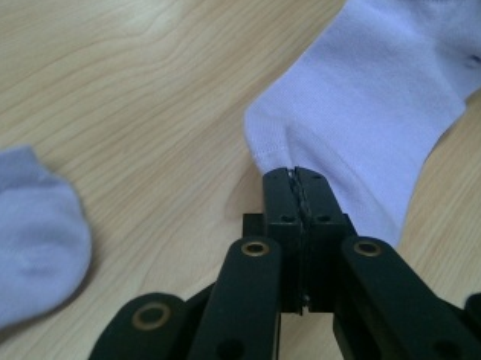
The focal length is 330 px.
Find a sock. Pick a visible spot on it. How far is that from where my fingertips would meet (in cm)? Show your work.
Where the fingertips would meet: at (285, 199), depth ≈ 11.4 cm
Sock: at (12, 235), depth ≈ 13.2 cm
Forward = object depth − fingertip depth = 13.2 − 11.4 = 1.8 cm
Right of the fingertips ≈ -10.7 cm
Down from the fingertips ≈ 1.6 cm
Straight-line distance = √(forward² + right² + down²) = √(1.8² + (-10.7)² + 1.6²) = 11.0 cm
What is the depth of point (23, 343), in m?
0.121
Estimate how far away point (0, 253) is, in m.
0.129
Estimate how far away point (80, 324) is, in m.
0.126
